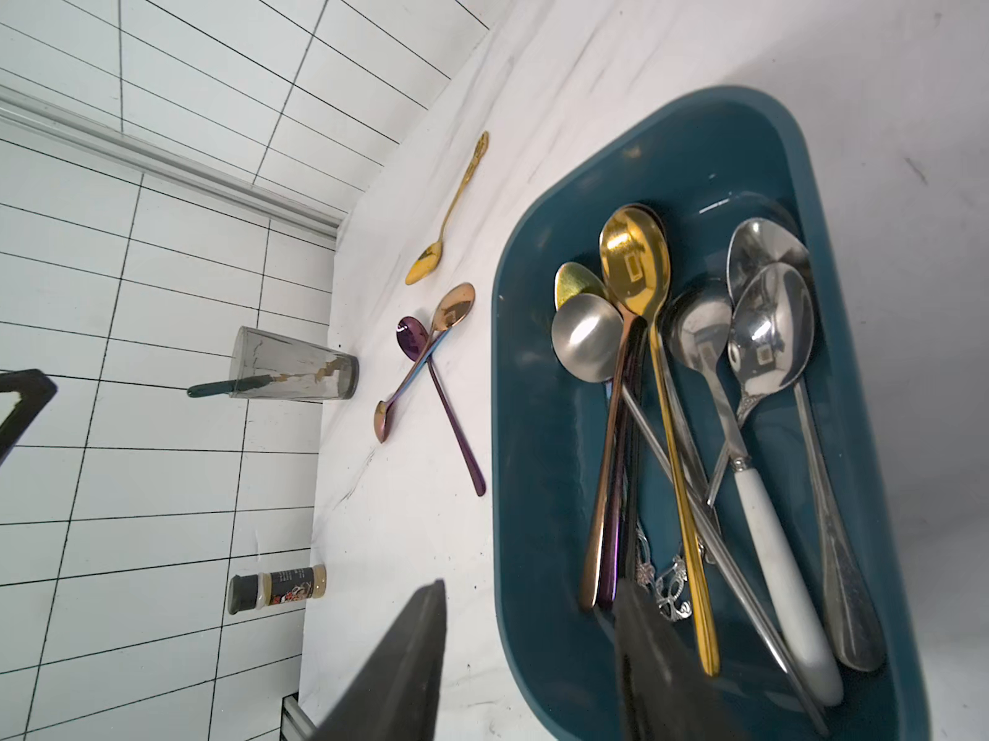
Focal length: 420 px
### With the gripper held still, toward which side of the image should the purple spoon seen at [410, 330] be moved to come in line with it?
right

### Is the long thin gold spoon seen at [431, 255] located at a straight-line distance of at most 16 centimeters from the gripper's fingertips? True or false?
false

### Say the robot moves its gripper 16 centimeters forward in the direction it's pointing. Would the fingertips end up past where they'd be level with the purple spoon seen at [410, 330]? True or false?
false

